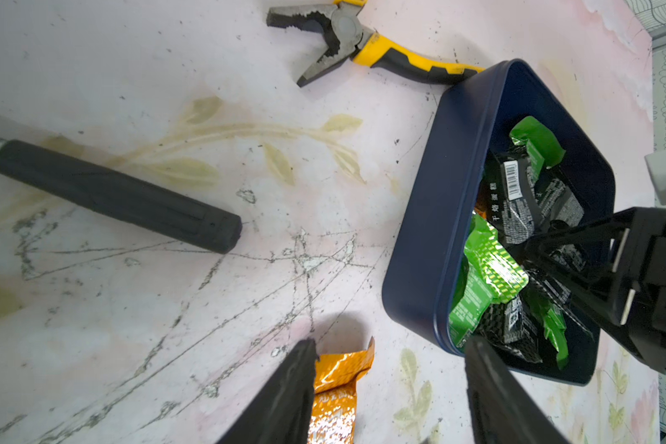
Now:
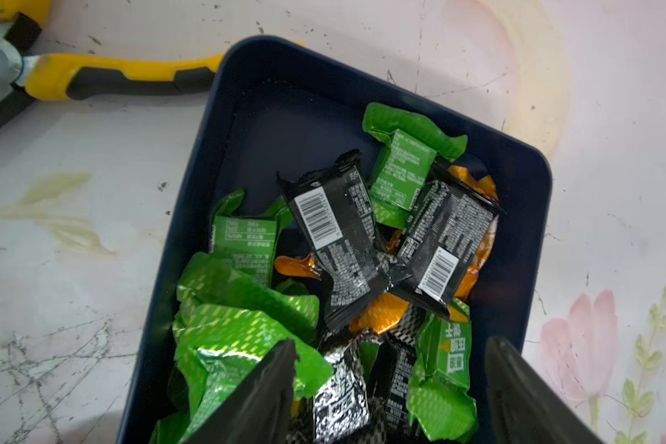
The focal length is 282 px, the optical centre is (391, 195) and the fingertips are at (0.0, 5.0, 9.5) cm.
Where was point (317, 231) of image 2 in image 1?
[511, 188]
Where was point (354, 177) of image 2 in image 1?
[530, 161]
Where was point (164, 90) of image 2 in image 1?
[415, 76]
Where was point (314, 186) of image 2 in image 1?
[511, 159]
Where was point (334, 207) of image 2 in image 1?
[520, 176]
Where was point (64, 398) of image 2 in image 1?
[321, 292]
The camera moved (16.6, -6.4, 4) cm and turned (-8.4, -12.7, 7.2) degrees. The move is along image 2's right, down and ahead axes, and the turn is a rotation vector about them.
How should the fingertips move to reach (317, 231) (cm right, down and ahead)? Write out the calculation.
Same point in image 1: (511, 188)
Lens distortion: small
Without the rotation = (511, 188) rotated by (8.4, 12.7, -7.2) degrees = (592, 120)
Parallax in x = 592 − 317 = 275 px
Pixels from centre = 592 − 391 = 201 px
Depth = (focal length × move right − pixels from centre × move ahead) ÷ parallax = (282 × 16.6 − 201 × 4) ÷ 275 = (4681.2 − 804) ÷ 275 = 3877.2 ÷ 275 = 14.1 cm
Right of the camera = (x − centre x) × depth ÷ focal length = (317 − 391) × 14.1 ÷ 282 = -3.7 cm
Down from the camera = (y − centre y) × depth ÷ focal length = (231 − 195) × 14.1 ÷ 282 = 1.8 cm
Offset = (right, down, depth) − fingertips = (-3.7, 1.8, 14.1) − (0.0, 5.0, 9.5) = (-3.7, -3.2, 4.6) cm
Between the fingers? no
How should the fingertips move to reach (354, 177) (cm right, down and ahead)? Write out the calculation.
Same point in image 1: (530, 161)
Lens distortion: small
Without the rotation = (530, 161) rotated by (8.4, 12.7, -7.2) degrees = (617, 84)
Parallax in x = 617 − 354 = 263 px
Pixels from centre = 617 − 391 = 226 px
Depth = (focal length × move right − pixels from centre × move ahead) ÷ parallax = (282 × 16.6 − 226 × 4) ÷ 263 = (4681.2 − 904) ÷ 263 = 3777.2 ÷ 263 = 14.4 cm
Right of the camera = (x − centre x) × depth ÷ focal length = (354 − 391) × 14.4 ÷ 282 = -1.9 cm
Down from the camera = (y − centre y) × depth ÷ focal length = (177 − 195) × 14.4 ÷ 282 = -0.9 cm
Offset = (right, down, depth) − fingertips = (-1.9, -0.9, 14.4) − (0.0, 5.0, 9.5) = (-1.9, -5.9, 4.9) cm
Between the fingers? no
